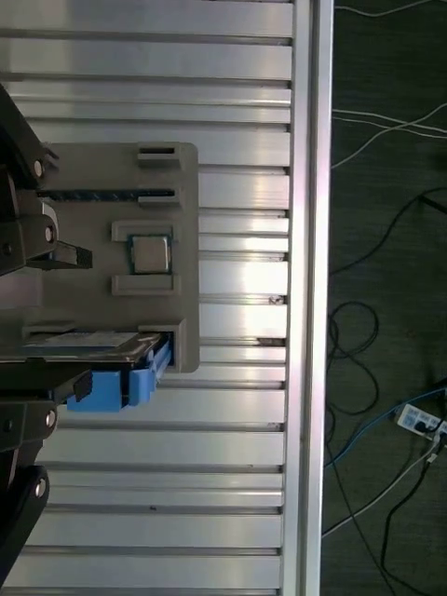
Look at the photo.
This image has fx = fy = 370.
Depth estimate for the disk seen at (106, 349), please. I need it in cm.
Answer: 21
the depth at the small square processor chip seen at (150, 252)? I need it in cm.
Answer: 32
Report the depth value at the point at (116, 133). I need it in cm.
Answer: 34
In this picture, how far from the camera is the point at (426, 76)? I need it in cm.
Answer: 120
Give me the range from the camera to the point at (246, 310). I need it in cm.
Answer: 34
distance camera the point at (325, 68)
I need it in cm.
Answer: 34
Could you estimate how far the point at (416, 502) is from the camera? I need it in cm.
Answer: 121
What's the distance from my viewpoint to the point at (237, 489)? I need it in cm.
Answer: 35
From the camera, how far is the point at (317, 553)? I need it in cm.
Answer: 35
